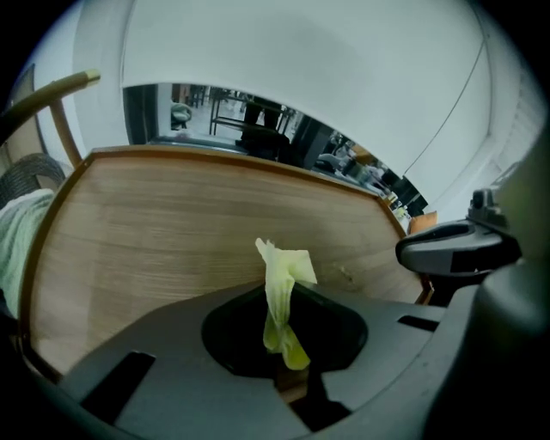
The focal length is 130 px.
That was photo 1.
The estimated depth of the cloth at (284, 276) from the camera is 0.096 m.
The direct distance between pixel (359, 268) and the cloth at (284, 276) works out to 0.123 m.
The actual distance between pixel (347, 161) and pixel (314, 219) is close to 1.337 m.
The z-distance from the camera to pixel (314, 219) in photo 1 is 0.172 m.
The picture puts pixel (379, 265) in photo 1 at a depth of 0.170 m.
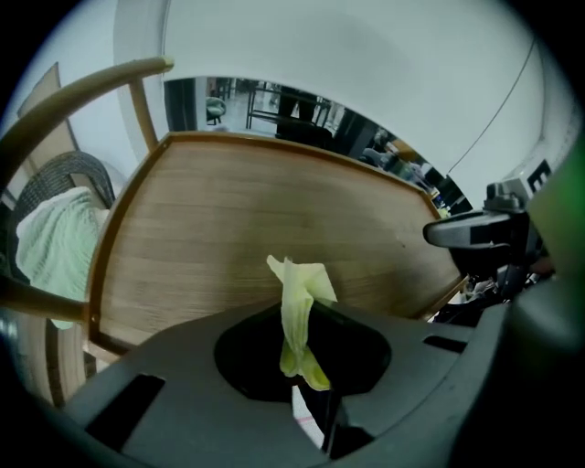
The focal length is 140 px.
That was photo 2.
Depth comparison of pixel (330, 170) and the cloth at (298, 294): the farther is pixel (330, 170).
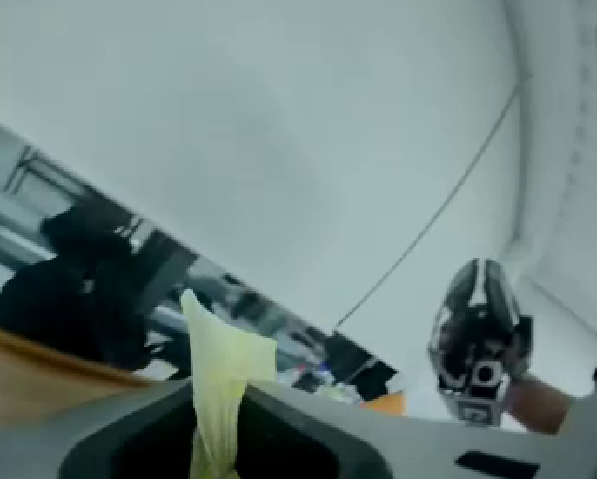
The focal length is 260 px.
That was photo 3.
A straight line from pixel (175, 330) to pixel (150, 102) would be 0.732 m long.
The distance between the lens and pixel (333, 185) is 0.812 m.
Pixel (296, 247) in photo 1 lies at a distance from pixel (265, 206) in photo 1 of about 0.059 m.
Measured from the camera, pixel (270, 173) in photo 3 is 0.670 m away.
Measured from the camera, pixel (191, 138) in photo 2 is 0.161 m away.
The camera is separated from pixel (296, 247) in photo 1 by 0.136 m.
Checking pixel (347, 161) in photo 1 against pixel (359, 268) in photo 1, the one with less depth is pixel (359, 268) in photo 1.
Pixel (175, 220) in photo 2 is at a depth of 0.111 m.
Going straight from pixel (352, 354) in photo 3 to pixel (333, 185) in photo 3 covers 1.512 m.
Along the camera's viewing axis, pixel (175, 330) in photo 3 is 0.816 m out.
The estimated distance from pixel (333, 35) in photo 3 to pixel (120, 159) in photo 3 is 0.595 m.
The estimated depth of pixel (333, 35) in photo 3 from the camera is 0.599 m.
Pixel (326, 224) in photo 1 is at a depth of 0.175 m.
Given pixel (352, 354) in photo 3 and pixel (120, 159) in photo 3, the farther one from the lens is pixel (352, 354) in photo 3.
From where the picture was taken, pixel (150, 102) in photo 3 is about 0.434 m away.
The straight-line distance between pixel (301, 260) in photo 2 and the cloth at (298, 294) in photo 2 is 0.041 m.
